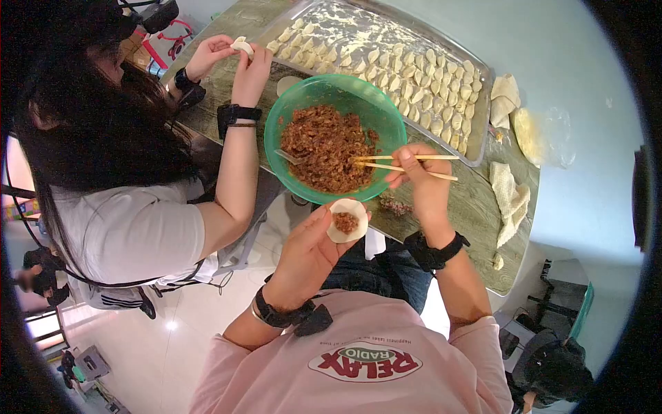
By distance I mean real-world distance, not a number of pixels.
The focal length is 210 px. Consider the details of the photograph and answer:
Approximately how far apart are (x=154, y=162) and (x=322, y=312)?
54.9cm

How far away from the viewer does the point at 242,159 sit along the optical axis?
0.343 m

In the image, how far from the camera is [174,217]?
0.242m

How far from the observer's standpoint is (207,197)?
50.2 centimetres

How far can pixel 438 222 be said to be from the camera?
0.817 ft

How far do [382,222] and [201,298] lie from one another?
1.192 m

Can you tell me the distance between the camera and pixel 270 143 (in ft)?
1.086

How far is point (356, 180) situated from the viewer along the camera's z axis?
0.368m

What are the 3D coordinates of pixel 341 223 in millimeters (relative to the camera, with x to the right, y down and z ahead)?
(19, 33, 276)

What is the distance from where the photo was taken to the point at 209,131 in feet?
1.312

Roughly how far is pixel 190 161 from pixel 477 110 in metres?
0.774

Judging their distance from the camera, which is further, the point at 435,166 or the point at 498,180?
the point at 498,180

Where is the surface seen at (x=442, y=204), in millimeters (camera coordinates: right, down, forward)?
(149, 8, 244)

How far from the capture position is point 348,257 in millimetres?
560

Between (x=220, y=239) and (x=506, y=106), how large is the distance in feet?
2.390

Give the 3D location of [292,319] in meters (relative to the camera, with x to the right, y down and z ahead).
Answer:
(-0.046, 0.161, 0.247)

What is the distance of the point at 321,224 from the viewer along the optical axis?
9.69 inches

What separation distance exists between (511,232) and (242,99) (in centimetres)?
70.8

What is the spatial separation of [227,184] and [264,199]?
23.1cm
